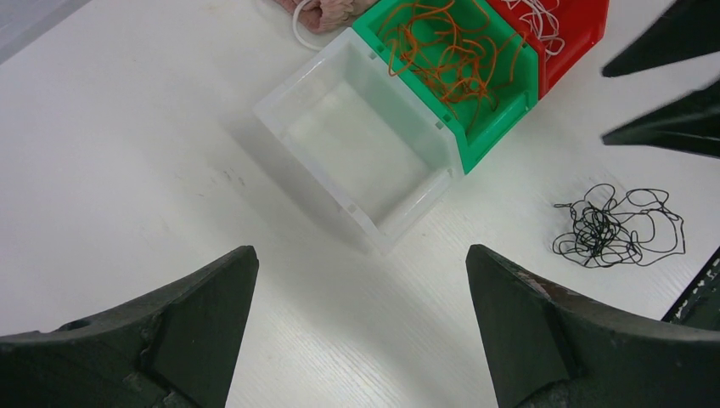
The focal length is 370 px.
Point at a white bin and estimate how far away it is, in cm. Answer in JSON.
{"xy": [345, 115], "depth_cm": 40.8}
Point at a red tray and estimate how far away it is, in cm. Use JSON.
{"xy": [588, 31], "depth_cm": 40.7}
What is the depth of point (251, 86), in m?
0.401
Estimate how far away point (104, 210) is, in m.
0.371
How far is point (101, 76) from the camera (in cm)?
38.6
